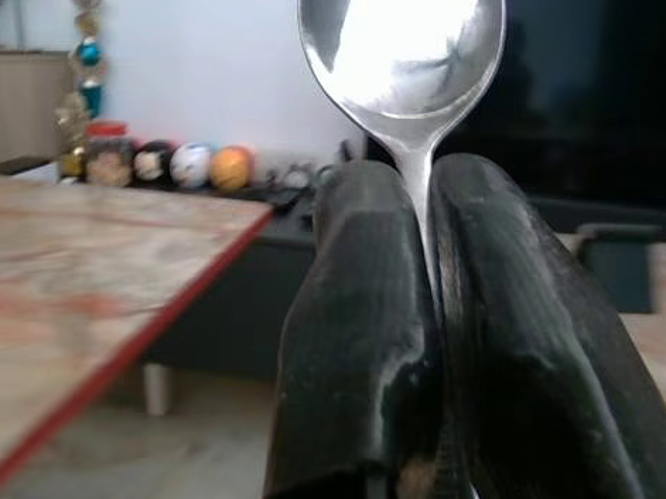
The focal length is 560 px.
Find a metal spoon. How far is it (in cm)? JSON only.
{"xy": [405, 3], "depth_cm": 11.0}
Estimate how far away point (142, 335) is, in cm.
44.9
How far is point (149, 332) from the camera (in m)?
0.460
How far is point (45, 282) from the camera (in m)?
0.520
